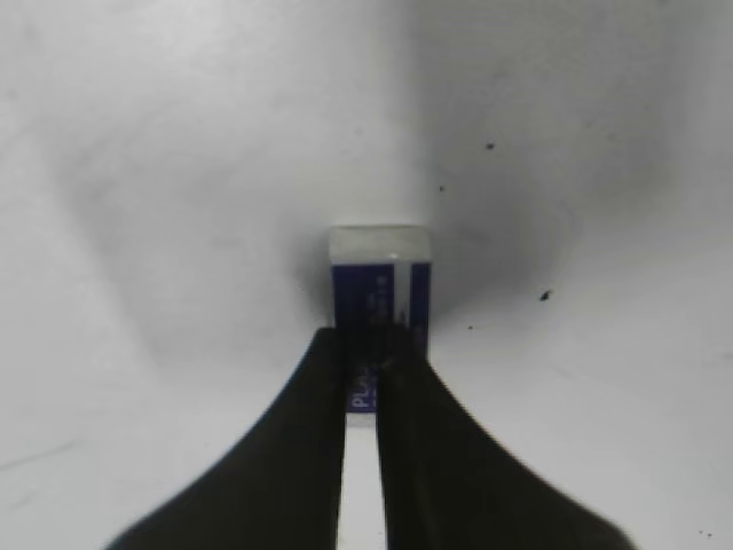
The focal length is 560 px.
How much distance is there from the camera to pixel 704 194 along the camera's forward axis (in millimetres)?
109

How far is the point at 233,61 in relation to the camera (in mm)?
91

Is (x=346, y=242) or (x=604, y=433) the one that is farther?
(x=604, y=433)

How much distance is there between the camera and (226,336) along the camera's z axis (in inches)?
4.91

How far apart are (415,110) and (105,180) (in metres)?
0.06

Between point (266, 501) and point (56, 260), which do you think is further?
point (56, 260)

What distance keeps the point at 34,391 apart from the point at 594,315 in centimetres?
13.0

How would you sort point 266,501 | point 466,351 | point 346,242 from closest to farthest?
point 266,501
point 346,242
point 466,351

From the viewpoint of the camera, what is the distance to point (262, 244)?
0.11 m

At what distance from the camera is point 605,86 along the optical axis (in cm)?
9.6

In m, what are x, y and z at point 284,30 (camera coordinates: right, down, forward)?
(-0.013, -0.035, 0.088)

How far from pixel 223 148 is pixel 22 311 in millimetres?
59

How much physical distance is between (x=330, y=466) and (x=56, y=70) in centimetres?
7.5

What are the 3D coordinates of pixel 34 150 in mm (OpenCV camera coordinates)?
(-58, -18, 98)

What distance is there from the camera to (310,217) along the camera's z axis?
10.8 centimetres

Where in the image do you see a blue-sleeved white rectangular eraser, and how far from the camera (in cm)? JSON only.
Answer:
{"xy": [380, 287], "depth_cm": 11.1}

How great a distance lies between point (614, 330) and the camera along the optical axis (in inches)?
5.06

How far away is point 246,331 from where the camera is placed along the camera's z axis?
0.12 meters
